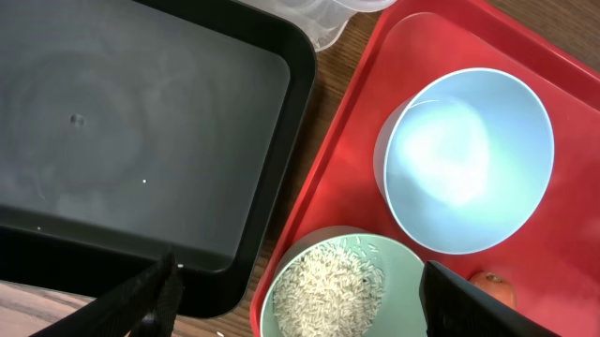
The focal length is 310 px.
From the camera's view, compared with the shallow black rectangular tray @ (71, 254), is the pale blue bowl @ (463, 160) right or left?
right

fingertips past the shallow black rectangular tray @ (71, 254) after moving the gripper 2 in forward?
no

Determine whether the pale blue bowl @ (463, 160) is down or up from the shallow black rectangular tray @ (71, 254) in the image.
up

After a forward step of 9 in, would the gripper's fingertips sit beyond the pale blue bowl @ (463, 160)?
yes

